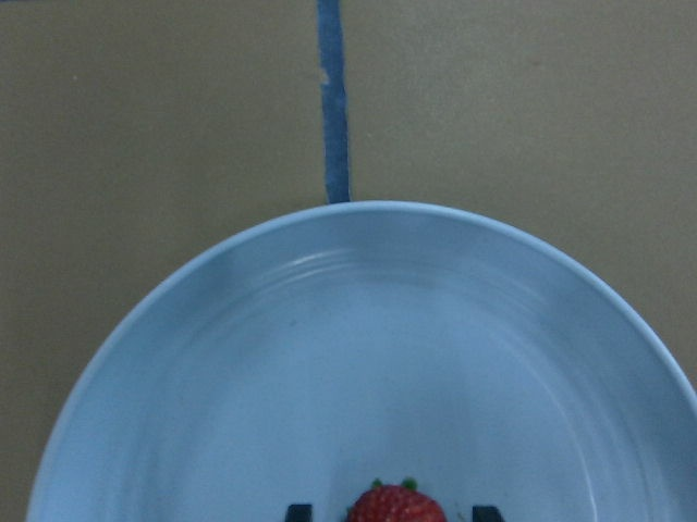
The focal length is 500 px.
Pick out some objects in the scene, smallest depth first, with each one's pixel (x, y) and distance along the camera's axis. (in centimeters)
- light blue plate: [314, 356], 17.7 cm
- blue tape strip: [330, 34], 20.3 cm

